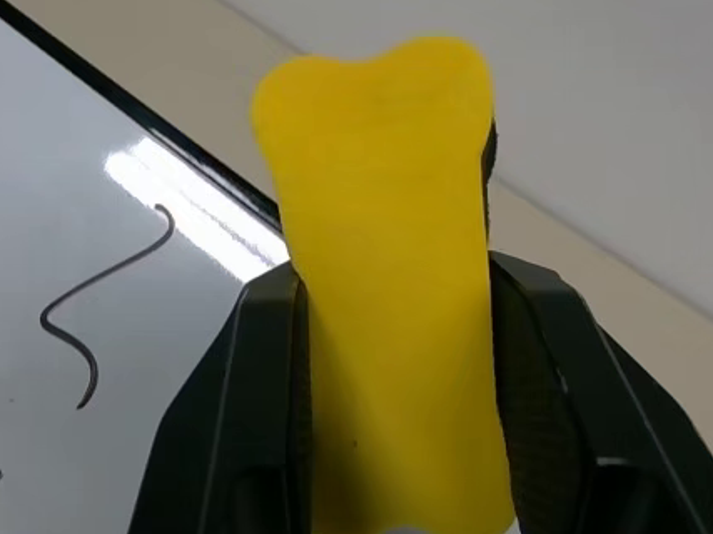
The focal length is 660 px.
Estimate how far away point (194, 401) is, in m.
0.068
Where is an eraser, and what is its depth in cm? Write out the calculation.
Location: (389, 307)
Edges: (370, 59), (392, 526)
Size in pixels = √((392 − 370)² + (526 − 59)²) = 468 px
Actual size ≈ 6.6 cm
Distance from the camera = focal length × actual size ÷ size in pixels = 660 × 6.6 ÷ 468 = 9.3 cm
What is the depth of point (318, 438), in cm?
8.9
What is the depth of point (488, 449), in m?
0.087
